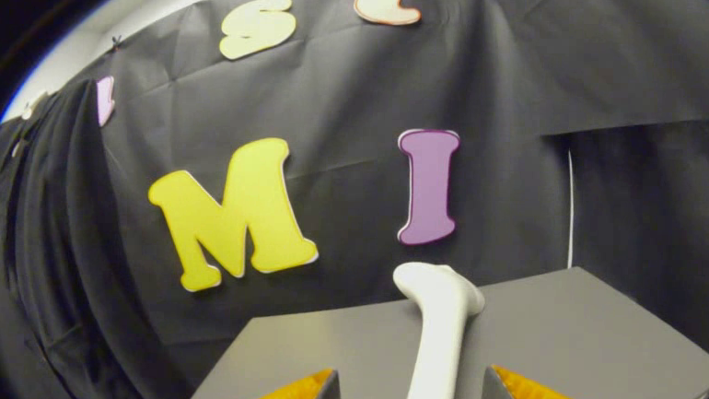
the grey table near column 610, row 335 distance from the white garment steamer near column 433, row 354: 0.19 meters
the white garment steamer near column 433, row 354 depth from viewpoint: 0.18 meters
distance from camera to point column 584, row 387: 0.13 meters
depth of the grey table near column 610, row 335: 0.18 meters
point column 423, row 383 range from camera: 0.15 meters
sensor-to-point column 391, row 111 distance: 0.66 meters
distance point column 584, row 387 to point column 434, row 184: 0.60 meters
